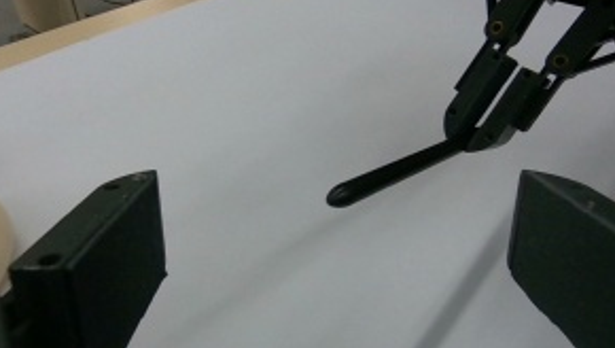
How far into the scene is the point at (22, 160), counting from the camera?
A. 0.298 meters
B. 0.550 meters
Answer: A
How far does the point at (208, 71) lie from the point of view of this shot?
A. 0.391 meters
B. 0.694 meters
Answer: A
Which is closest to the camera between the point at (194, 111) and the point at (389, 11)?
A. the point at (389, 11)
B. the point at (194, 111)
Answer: B
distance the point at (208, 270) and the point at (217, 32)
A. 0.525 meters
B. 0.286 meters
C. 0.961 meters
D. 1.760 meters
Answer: B
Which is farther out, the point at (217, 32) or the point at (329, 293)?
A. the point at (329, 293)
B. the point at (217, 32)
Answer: B
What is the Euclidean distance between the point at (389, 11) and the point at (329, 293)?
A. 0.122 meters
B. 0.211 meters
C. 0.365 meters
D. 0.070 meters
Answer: C
